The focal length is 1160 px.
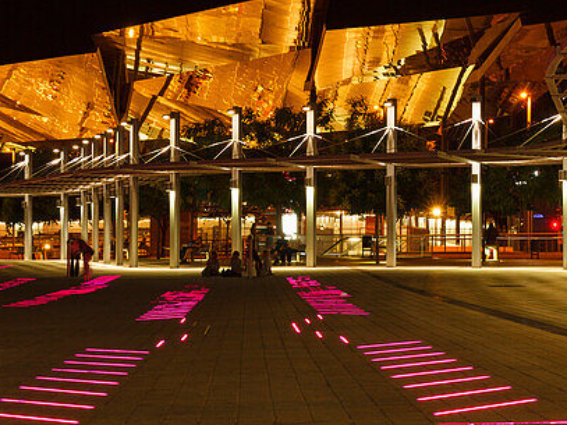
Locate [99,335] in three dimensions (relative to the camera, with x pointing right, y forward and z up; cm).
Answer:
(-281, 1755, -187)

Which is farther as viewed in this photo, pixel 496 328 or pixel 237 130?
pixel 237 130

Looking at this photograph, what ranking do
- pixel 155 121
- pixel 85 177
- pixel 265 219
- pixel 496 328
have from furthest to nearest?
pixel 265 219, pixel 155 121, pixel 85 177, pixel 496 328

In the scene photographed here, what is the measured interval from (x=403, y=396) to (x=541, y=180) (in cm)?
4891

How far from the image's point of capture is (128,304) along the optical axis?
82.2ft

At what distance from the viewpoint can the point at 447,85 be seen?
6691 cm

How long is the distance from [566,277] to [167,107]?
32.5 metres

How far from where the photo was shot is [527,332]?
57.1 ft

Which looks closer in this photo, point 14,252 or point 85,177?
point 85,177

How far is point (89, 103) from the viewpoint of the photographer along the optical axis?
2666 inches

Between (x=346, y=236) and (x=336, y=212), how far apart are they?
1.71 meters

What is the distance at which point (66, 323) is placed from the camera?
19.7 meters

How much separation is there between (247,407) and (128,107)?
57.6m

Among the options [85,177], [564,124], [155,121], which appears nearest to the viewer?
[564,124]

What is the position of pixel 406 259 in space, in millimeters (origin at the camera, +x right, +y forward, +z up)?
(5809, 55433, -2251)

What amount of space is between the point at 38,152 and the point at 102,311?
46.4 metres

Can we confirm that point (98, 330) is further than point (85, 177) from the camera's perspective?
No

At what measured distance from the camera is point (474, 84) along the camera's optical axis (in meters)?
67.7

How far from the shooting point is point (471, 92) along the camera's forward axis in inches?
2661

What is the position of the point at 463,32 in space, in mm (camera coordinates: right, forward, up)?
(10238, 66607, 10278)

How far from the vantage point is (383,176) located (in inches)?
2165

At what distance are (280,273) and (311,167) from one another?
6598 mm

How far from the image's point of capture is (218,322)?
775 inches
